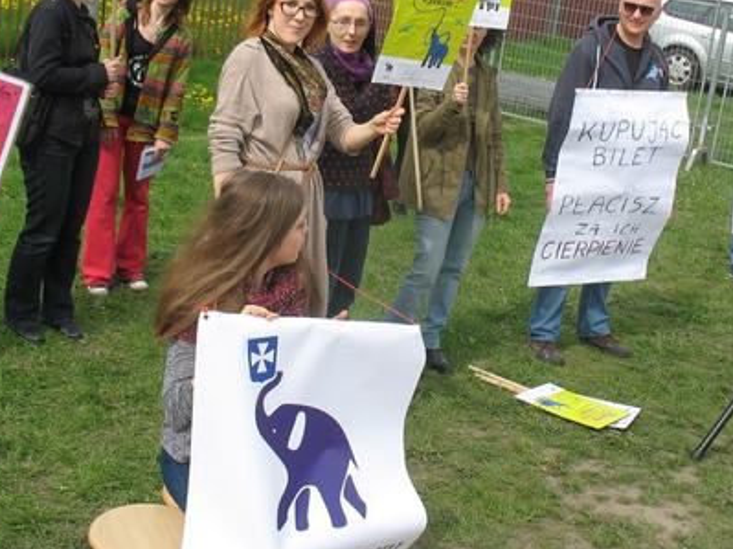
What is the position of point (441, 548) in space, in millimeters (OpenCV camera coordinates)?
(289, 1047, 4668)

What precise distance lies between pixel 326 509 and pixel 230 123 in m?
1.97

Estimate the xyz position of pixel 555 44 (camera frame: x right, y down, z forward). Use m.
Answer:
(2.20, -2.67, 13.87)

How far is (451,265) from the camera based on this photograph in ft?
20.7

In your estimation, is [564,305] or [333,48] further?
[564,305]

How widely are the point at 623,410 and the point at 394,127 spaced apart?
219cm

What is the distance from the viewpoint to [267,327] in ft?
10.2

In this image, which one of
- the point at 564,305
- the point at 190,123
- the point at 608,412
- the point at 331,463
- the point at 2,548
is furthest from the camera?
the point at 190,123

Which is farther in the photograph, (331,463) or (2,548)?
(2,548)

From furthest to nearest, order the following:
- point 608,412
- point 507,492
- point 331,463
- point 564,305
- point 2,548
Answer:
1. point 564,305
2. point 608,412
3. point 507,492
4. point 2,548
5. point 331,463

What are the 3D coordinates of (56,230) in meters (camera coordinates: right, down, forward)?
(-1.53, -0.22, 5.98)

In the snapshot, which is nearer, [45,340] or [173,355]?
[173,355]

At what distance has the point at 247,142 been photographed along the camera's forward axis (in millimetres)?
4800

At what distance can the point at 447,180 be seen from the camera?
19.6 ft

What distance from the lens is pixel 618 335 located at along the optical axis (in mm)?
7474

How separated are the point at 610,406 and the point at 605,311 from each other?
3.63ft

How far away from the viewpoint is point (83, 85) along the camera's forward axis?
5.80m

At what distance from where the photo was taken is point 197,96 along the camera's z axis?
1194 cm

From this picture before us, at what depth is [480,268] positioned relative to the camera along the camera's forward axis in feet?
27.4

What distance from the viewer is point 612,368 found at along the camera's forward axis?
688 centimetres

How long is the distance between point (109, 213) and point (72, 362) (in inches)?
45.7

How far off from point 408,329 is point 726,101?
456 inches

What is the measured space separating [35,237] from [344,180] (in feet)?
5.36
